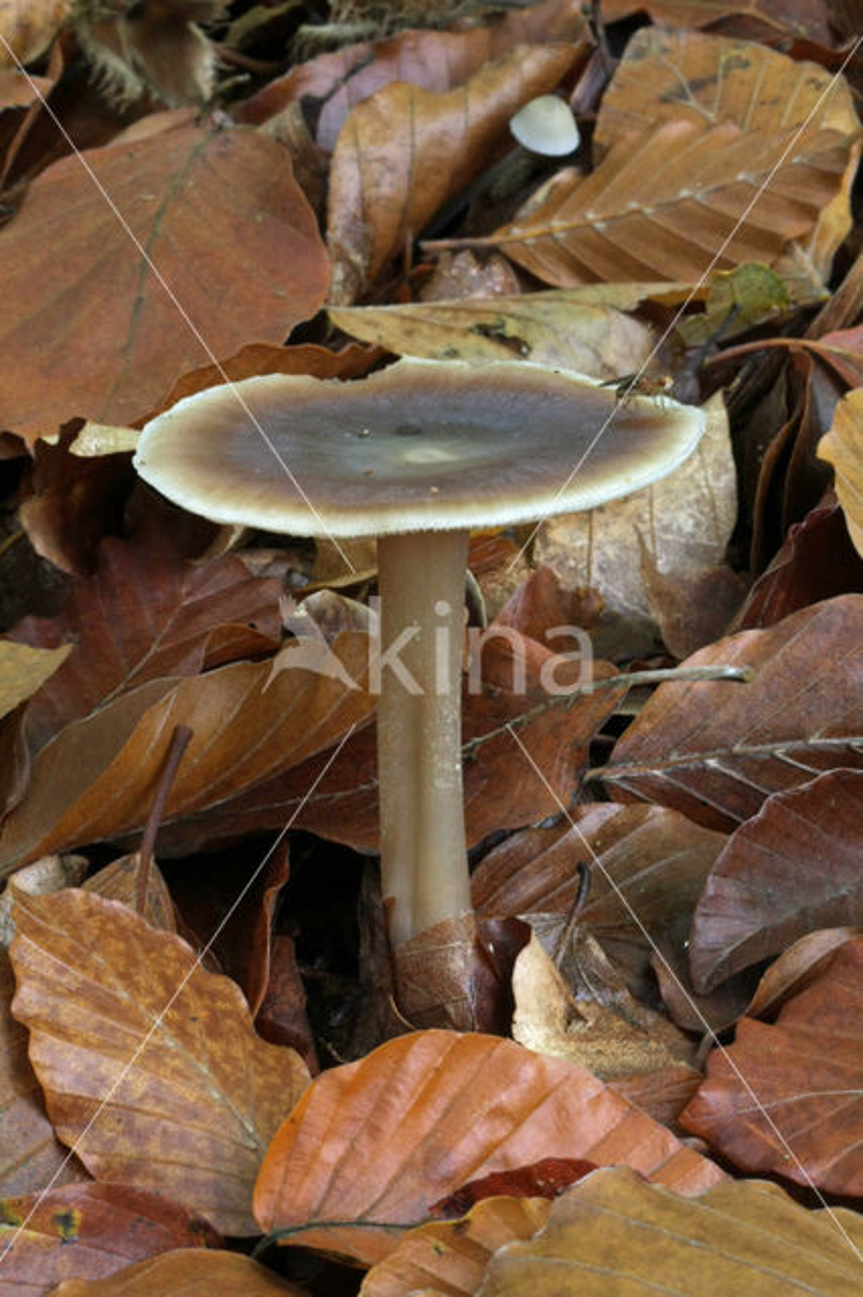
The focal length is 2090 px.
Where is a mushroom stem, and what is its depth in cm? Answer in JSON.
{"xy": [422, 730], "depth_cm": 24.9}
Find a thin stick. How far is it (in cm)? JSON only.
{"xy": [614, 683], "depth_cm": 27.1}
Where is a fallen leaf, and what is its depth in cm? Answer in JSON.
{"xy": [442, 1137], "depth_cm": 21.1}
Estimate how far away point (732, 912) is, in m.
0.244
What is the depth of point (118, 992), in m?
0.224
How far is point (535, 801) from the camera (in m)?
0.265
